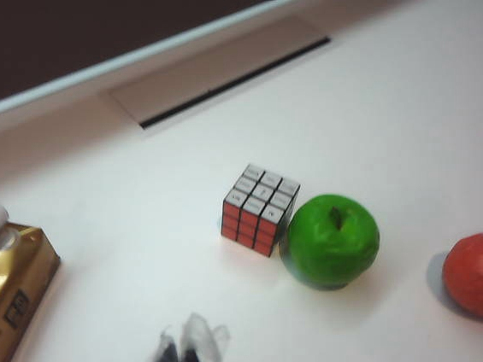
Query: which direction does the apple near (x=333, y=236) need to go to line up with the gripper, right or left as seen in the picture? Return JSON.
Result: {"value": "left"}
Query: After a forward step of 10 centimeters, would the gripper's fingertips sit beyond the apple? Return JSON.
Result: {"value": false}
